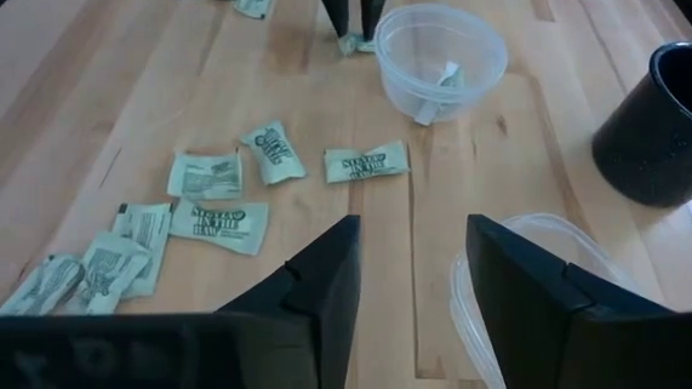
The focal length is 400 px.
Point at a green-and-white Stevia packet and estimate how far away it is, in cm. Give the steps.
Location: (230, 227)
Opposite edges: (174, 212), (264, 231)
Size in the image = sqrt((264 - 174)^2 + (231 - 212)^2) = 92 px
Physical size ≈ 5.9 cm
Depth = focal length * physical size / size in the image = 400 * 5.9 / 92 = 25.7 cm
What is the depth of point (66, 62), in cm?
31.7
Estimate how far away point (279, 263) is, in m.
0.246
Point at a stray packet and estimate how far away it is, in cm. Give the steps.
Location: (281, 165)
Opposite edges: (260, 163), (292, 146)
Size in the image = sqrt((292 - 260)^2 + (163 - 146)^2) = 36 px
Physical size ≈ 2.6 cm
Depth = focal length * physical size / size in the image = 400 * 2.6 / 36 = 28.9 cm
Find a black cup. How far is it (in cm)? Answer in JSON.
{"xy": [691, 127], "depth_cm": 24.7}
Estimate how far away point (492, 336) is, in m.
0.089
